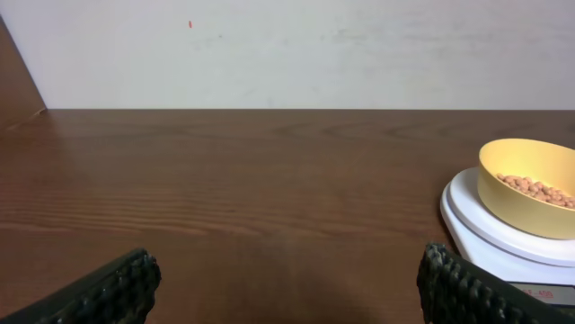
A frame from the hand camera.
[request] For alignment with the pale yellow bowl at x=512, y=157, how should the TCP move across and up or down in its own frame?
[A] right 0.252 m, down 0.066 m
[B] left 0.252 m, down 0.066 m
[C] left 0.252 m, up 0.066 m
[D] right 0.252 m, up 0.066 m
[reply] A
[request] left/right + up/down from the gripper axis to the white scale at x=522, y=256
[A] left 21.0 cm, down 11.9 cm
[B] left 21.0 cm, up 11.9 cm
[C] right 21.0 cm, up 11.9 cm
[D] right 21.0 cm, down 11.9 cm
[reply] D
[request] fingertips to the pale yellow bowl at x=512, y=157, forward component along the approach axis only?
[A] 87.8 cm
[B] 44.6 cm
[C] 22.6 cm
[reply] C
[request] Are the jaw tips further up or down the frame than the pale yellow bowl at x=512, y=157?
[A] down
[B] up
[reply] A
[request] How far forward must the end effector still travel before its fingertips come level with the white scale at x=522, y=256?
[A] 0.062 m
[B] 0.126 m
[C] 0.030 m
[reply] B
